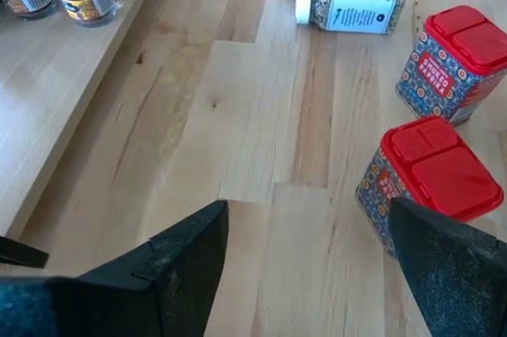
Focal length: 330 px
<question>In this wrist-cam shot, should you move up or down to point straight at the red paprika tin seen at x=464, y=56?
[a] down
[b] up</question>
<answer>b</answer>
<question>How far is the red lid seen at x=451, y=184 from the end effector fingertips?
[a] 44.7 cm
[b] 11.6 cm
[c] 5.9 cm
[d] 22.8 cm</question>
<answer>b</answer>
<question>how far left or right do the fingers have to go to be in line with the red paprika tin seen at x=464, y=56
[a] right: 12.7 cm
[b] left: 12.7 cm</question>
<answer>a</answer>
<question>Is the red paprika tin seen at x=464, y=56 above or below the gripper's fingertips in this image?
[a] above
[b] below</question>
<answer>a</answer>
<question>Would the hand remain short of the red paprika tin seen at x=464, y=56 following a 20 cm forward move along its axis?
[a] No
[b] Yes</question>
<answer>a</answer>
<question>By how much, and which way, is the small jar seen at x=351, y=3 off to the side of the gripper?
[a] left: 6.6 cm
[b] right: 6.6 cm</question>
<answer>b</answer>
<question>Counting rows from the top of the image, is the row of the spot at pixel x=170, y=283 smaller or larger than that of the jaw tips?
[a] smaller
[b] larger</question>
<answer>b</answer>
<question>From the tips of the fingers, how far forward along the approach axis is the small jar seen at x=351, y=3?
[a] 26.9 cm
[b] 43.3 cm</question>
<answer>a</answer>
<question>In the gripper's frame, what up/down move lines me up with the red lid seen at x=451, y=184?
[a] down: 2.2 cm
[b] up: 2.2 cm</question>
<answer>a</answer>
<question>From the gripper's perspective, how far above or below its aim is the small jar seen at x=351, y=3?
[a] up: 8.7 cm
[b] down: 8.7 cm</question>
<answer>a</answer>
